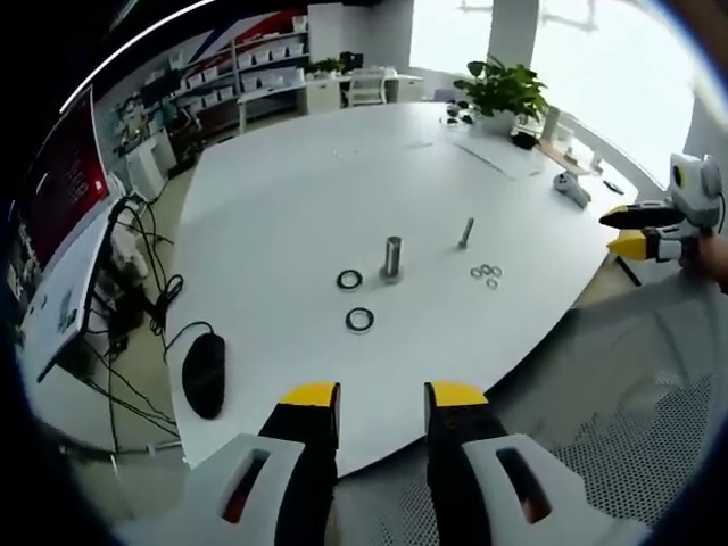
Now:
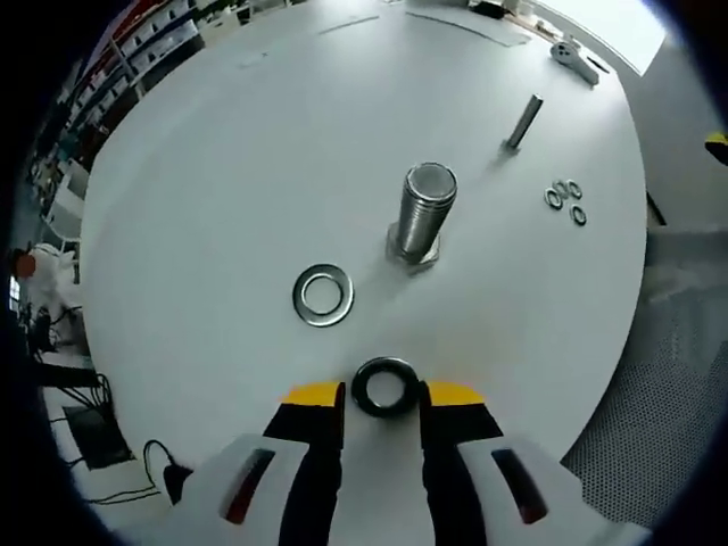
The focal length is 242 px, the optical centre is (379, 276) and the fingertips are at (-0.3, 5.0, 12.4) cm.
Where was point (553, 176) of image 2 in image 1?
[483, 262]
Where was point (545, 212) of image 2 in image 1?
[467, 277]
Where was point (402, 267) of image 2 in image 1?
[383, 280]
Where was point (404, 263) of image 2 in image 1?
[385, 278]
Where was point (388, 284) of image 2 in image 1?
[376, 285]
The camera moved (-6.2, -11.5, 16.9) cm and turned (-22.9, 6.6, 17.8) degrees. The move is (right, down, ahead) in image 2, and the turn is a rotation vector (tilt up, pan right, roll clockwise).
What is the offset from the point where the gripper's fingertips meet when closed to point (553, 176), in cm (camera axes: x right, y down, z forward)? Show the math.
Match in image 1: (483, 262)
Lens distortion: too large to triangulate
Estimated depth ≈ 16.0 cm
Right of the camera ≈ 15.4 cm
Down from the camera ≈ -8.9 cm
Offset = (right, down, depth) − fingertips = (15.4, -8.9, 16.0) − (-0.3, 5.0, 12.4) = (15.7, -13.9, 3.6) cm
Between the fingers? no
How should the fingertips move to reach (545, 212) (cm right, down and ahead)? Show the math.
Match in image 1: (467, 277)
Lens distortion: too large to triangulate
Estimated depth ≈ 15.1 cm
Right of the camera ≈ 12.9 cm
Down from the camera ≈ -5.0 cm
Offset = (right, down, depth) − fingertips = (12.9, -5.0, 15.1) − (-0.3, 5.0, 12.4) = (13.2, -10.0, 2.7) cm
Between the fingers? no
